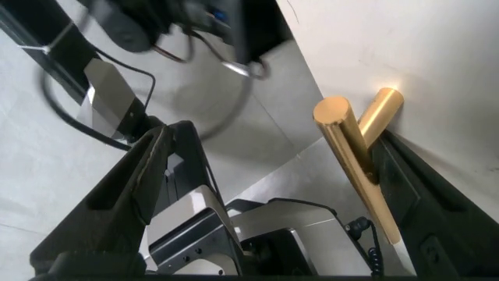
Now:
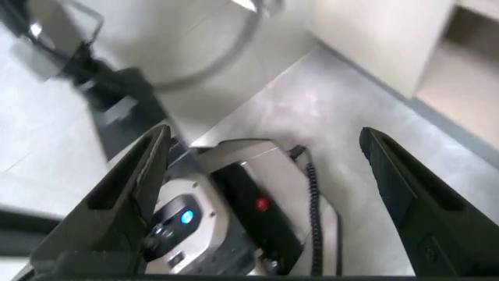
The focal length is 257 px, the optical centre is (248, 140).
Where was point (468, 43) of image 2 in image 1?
out of view
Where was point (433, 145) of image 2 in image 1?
out of view
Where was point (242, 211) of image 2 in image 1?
out of view
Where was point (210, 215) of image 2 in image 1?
out of view
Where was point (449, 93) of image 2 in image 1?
out of view
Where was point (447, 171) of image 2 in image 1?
out of view
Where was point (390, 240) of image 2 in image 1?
out of view
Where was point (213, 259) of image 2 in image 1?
out of view
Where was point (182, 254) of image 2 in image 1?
out of view
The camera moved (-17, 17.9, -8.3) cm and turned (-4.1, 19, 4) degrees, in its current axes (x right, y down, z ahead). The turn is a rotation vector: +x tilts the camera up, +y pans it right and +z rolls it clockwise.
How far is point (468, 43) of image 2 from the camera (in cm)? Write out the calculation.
In image 1: out of view, so can't triangulate
Depth by eye ≈ 65.5 cm
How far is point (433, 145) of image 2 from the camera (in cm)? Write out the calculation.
In image 1: out of view, so can't triangulate
Depth by eye ≈ 71.0 cm
